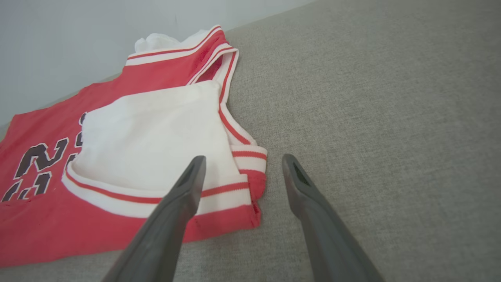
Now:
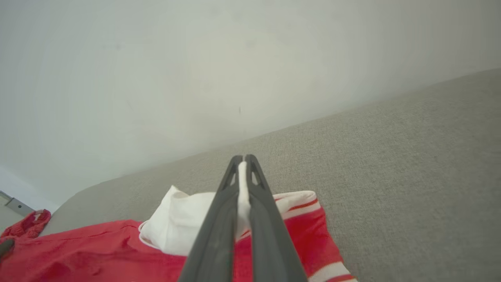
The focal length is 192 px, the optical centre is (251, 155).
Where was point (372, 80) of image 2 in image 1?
out of view
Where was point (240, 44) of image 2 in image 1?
out of view
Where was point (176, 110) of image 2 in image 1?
[94, 18]
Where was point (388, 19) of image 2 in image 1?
out of view
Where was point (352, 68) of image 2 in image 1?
out of view
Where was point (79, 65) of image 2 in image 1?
out of view
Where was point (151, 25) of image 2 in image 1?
out of view
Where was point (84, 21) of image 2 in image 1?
out of view
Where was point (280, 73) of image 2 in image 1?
out of view
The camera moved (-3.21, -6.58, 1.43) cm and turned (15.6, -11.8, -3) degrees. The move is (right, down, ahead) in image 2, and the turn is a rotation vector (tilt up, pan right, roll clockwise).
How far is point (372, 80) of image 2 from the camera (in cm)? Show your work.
Same point in image 1: out of view, so can't triangulate
Estimated depth ≈ 38.8 cm
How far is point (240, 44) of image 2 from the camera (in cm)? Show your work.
Same point in image 1: out of view, so can't triangulate
Estimated depth ≈ 38.6 cm
